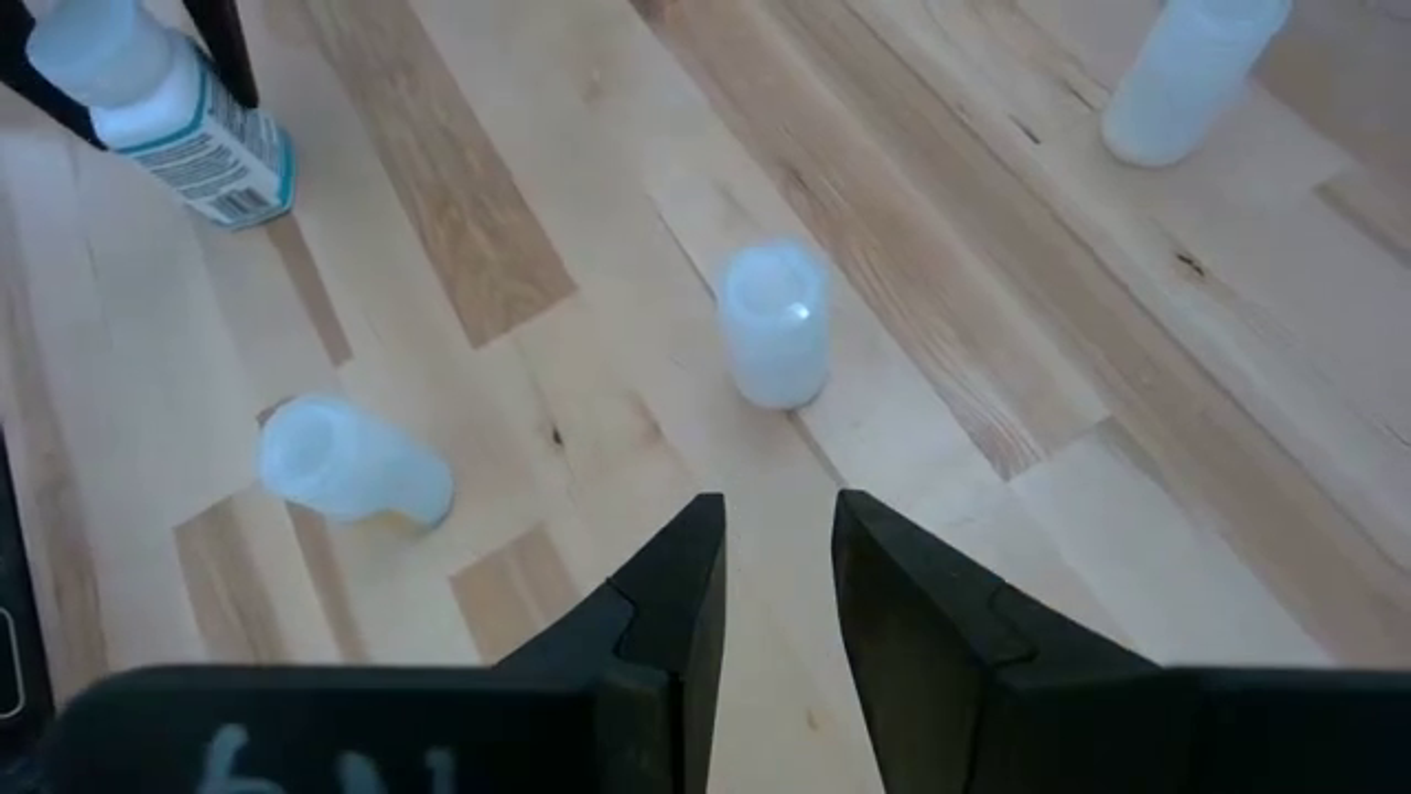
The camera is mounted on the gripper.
[request] To reach the small translucent pale bluish-white bottle seen at (772, 298) in this image, which way should the white bottle seen at (124, 65) go vertically?
[reply] down
[request] With the white bottle seen at (124, 65) as the goal, is the required motion of the small translucent pale bluish-white bottle seen at (772, 298) to the left or to the right in the image?
[reply] left
[request] Is the width of the small translucent pale bluish-white bottle seen at (772, 298) over 7cm?
[reply] no
